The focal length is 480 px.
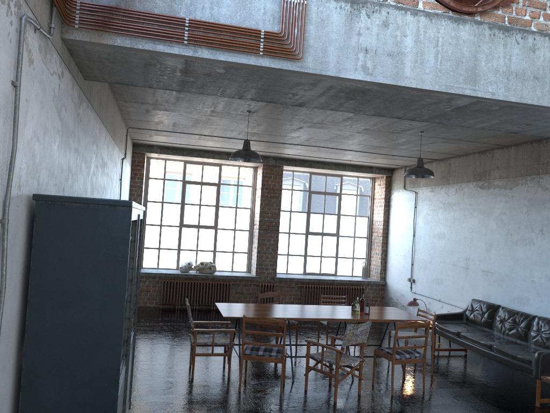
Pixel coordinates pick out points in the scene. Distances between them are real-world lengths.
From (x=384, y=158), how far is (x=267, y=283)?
4277 millimetres

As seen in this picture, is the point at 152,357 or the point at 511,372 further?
the point at 511,372

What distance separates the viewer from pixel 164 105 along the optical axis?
7293 millimetres

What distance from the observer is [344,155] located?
11.2m

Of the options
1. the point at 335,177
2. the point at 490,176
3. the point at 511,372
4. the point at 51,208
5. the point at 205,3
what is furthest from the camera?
the point at 335,177

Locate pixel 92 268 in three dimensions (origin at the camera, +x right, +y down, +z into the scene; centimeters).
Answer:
(-111, 37, 289)

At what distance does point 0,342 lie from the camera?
2519 millimetres

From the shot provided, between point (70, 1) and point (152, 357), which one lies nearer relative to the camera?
point (70, 1)

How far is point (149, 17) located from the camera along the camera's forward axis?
3.51 m

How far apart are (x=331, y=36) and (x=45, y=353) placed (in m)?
3.05

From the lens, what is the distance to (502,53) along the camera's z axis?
13.8ft

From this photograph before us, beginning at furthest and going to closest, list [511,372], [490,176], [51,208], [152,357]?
[490,176], [511,372], [152,357], [51,208]

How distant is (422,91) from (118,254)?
2832 mm

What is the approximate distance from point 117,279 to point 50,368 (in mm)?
635

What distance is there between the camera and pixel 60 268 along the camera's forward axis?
2844 millimetres

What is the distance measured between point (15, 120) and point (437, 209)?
9714 mm

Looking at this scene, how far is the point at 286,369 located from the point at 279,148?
5155 mm

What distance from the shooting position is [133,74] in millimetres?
4148

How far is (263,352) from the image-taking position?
625 centimetres

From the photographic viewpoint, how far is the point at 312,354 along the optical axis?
21.3 feet

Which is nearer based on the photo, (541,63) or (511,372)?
(541,63)

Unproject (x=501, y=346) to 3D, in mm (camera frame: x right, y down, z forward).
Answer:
(3404, 2099, 7145)

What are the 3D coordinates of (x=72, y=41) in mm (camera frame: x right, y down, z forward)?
(-1462, -1187, 3435)
